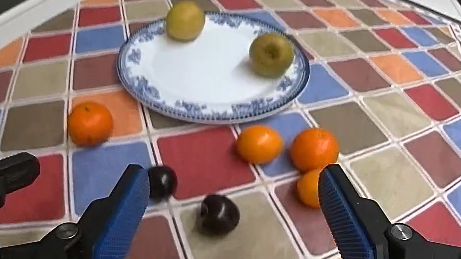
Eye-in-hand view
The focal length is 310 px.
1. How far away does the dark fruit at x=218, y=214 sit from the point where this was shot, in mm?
189 mm.
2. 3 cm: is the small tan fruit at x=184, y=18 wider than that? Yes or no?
Yes.
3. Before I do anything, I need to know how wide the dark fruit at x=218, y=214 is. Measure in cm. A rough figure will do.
3 cm or so.
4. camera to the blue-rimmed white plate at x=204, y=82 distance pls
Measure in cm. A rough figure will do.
Around 33 cm.
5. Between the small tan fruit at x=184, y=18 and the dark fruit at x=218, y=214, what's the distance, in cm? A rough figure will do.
They're about 24 cm apart.
